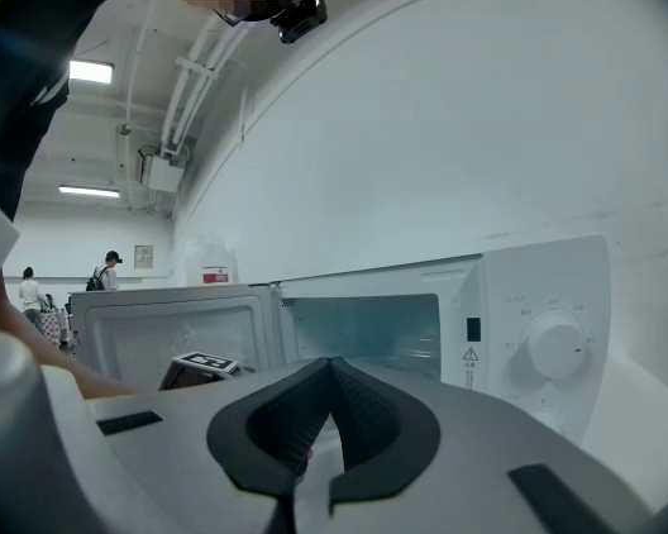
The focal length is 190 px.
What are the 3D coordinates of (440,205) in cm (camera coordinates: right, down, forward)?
(27.2, -15.6, 43.5)

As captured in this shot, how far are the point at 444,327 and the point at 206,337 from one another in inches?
13.55

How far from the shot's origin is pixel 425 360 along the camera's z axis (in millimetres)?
418

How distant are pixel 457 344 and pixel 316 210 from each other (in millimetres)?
663

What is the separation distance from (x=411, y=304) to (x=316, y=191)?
0.542m

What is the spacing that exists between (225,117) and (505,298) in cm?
254.4

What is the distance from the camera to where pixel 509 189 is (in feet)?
1.066

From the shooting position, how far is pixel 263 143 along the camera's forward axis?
1.009 metres

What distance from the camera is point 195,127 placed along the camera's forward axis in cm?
213.6

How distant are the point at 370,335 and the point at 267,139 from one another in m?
1.173

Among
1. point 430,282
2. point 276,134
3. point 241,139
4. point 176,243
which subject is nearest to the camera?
point 430,282

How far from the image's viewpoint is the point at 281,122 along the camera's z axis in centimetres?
90.1

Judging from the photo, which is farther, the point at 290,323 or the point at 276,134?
the point at 276,134

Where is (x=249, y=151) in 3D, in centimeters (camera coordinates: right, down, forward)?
(-57.9, -78.9, 112.7)

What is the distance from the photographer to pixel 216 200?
5.040 feet

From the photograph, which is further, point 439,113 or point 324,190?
point 324,190

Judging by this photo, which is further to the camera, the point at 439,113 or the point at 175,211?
the point at 175,211

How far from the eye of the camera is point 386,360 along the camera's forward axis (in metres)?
0.483

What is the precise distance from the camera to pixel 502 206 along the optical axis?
1.116 ft

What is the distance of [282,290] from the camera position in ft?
1.150

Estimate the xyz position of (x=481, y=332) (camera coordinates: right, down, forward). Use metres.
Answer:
(0.130, 0.059, 0.140)

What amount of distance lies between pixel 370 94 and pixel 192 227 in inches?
103.34

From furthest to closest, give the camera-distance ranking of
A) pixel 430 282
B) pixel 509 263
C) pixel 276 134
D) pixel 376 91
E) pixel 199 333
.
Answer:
pixel 276 134, pixel 376 91, pixel 199 333, pixel 430 282, pixel 509 263
